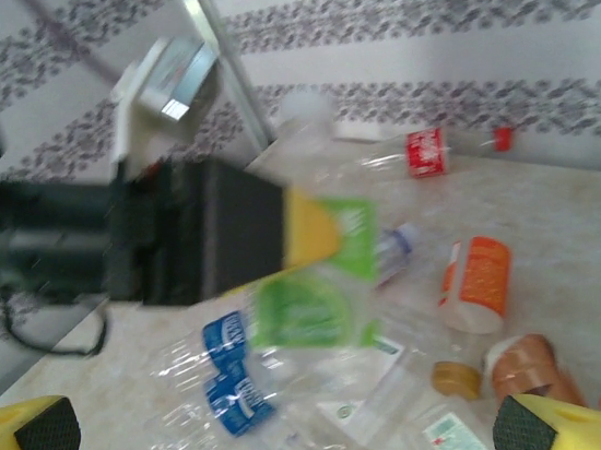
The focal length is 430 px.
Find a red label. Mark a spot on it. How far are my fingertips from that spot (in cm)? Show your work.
Where the fingertips would meet: at (288, 417), depth ≈ 9.3 cm
Red label: at (424, 146), depth ≈ 56.6 cm
Forward = object depth - fingertip depth = 56.6 - 9.3 = 47.3 cm
Right of the fingertips ≈ 18.3 cm
Down from the fingertips ≈ -17.8 cm
Straight-line distance = √(forward² + right² + down²) = √(47.3² + 18.3² + (-17.8)²) = 53.7 cm
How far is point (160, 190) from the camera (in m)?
0.177
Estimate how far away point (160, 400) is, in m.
0.521
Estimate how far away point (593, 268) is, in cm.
41.6
